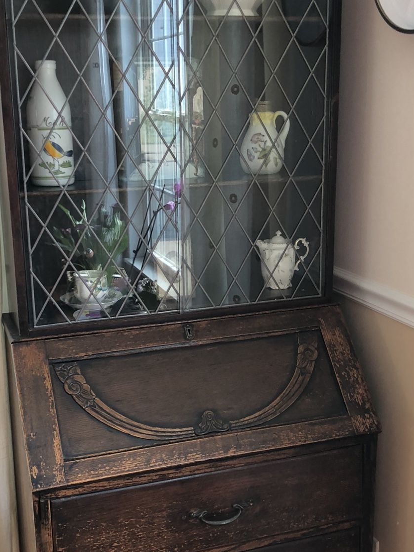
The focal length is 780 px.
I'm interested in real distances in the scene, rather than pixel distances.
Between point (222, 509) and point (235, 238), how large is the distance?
581 millimetres

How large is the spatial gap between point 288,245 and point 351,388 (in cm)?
35

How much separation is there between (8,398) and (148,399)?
0.39 meters

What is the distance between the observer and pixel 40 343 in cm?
158

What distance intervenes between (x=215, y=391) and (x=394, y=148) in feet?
2.13

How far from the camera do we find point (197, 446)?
60.7 inches

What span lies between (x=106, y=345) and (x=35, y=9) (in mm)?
675

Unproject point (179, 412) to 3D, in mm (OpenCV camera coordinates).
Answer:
(-55, 278, 1571)

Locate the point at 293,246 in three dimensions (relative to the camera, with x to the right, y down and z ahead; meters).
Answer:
(0.20, -0.07, 1.78)

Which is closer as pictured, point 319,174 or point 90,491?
point 90,491

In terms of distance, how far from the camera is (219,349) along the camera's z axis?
167 cm

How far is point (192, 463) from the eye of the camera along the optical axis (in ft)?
4.98

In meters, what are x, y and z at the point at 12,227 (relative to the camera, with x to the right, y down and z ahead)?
(-0.39, -0.10, 1.57)

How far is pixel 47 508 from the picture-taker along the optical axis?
4.74 feet

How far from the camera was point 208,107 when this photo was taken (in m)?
1.66

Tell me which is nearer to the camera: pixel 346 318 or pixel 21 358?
pixel 21 358

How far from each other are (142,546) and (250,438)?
0.30 meters

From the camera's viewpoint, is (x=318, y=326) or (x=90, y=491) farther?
(x=318, y=326)

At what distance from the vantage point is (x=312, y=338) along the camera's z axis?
68.7 inches

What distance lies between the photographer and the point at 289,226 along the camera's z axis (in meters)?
1.77

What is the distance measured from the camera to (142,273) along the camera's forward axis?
5.48 ft
